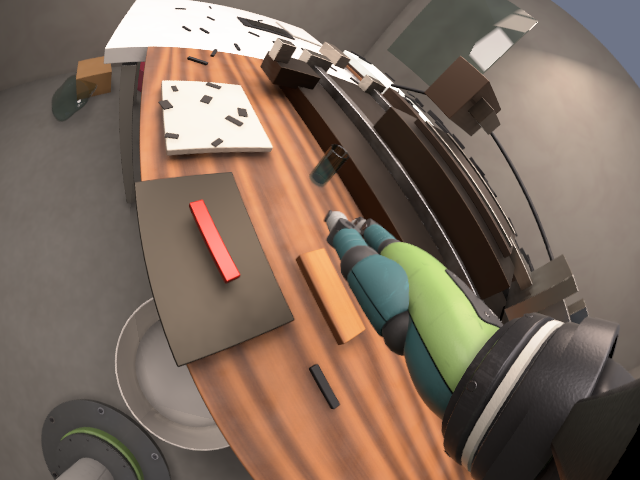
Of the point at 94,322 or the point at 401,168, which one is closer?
the point at 401,168

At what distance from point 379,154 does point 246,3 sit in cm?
216.5

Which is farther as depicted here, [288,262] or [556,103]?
[556,103]

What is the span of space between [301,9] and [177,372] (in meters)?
2.87

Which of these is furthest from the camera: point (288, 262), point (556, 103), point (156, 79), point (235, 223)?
point (556, 103)

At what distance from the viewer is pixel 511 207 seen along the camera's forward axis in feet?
5.58

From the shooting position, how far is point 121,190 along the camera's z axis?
0.90 meters

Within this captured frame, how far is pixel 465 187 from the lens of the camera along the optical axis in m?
0.43

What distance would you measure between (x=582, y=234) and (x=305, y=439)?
2475mm

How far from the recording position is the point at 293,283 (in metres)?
0.31

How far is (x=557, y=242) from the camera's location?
139.6 centimetres

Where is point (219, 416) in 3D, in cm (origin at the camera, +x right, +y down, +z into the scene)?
(-10.0, 17.6, 18.2)

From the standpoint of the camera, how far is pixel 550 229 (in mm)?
1437

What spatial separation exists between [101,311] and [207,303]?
875mm

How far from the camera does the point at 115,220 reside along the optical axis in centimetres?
82.9

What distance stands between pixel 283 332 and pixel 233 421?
0.12 m

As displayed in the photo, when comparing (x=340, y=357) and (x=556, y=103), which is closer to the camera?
(x=340, y=357)

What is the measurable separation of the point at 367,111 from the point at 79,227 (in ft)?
4.17

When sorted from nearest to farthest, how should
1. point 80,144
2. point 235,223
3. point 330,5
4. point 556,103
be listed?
point 235,223, point 80,144, point 556,103, point 330,5

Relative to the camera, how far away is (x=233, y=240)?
0.895ft

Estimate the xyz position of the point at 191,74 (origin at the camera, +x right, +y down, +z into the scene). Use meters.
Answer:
(-0.298, -0.383, 0.415)

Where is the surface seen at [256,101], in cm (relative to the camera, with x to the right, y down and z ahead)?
(-14.5, -31.5, 47.8)

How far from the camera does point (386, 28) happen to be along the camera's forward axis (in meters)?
2.08
